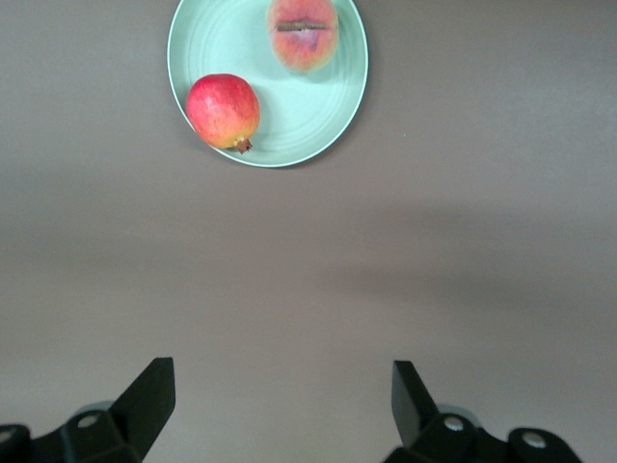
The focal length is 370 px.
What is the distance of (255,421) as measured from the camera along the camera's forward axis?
1.887ft

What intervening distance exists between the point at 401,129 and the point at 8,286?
1.945 feet

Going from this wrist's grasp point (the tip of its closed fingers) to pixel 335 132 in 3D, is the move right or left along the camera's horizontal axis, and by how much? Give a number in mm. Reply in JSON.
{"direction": "right", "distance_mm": 39}

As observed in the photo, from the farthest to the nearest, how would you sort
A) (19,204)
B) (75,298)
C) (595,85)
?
(75,298)
(19,204)
(595,85)

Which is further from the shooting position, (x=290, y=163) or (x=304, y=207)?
(x=304, y=207)

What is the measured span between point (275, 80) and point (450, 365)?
0.452 m

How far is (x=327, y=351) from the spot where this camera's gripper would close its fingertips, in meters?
0.391

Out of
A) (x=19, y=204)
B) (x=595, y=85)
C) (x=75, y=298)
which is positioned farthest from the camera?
(x=75, y=298)

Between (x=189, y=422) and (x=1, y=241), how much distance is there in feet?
1.248

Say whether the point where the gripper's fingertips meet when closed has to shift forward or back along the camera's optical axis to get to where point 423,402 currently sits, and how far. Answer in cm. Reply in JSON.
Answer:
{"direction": "back", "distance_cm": 4.9}

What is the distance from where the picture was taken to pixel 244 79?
445 mm

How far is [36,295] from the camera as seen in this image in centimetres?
53.8

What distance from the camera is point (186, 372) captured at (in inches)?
22.04

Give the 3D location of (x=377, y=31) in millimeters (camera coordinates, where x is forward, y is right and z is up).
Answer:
(430, 77, 234)

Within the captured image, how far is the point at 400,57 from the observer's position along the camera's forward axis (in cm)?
43.6

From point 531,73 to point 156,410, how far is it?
1.642ft

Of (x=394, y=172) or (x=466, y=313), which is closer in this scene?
(x=394, y=172)

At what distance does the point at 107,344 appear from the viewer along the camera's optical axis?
1.819 feet

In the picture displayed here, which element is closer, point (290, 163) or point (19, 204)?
point (290, 163)

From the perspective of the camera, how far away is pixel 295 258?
0.504m

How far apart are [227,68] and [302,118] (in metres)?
0.107

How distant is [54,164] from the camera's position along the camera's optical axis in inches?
19.20

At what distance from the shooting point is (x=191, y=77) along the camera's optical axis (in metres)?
0.441

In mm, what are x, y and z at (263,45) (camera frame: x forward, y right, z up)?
(436, -55, 220)

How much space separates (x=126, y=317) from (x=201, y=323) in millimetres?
110

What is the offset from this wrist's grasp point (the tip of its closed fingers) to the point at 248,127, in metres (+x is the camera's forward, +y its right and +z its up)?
(0.241, -0.057, 0.174)

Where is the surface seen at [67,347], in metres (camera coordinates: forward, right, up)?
(0.559, -0.369, -0.174)
